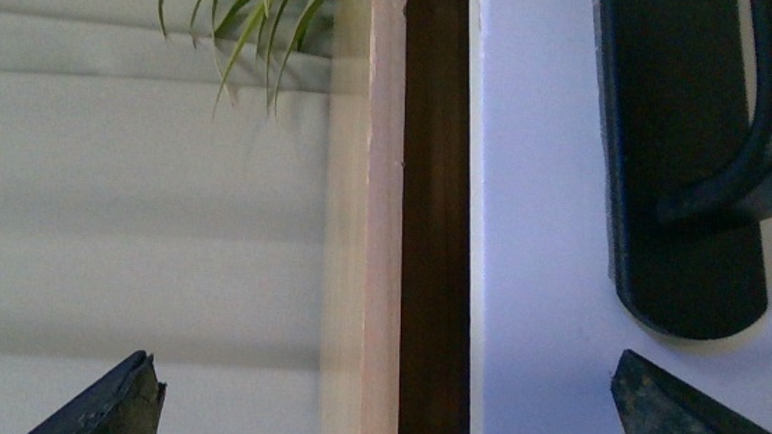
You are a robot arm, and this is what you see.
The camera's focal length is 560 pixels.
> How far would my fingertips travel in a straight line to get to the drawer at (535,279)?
3.2 centimeters.
